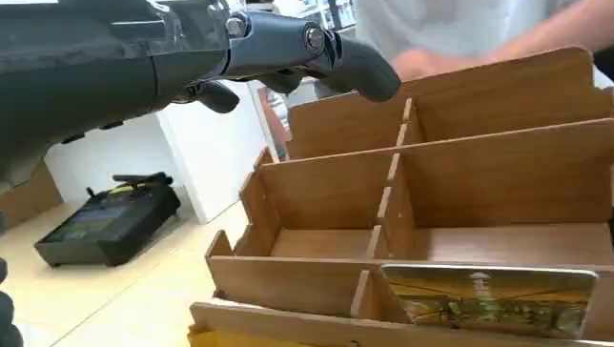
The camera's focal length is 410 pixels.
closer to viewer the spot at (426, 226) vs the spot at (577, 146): The spot at (577, 146)
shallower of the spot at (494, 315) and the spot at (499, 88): The spot at (494, 315)
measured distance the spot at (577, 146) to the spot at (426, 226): 85 millimeters
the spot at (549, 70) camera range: 225 millimeters
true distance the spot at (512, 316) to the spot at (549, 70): 153 millimeters
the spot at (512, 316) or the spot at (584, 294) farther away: The spot at (512, 316)
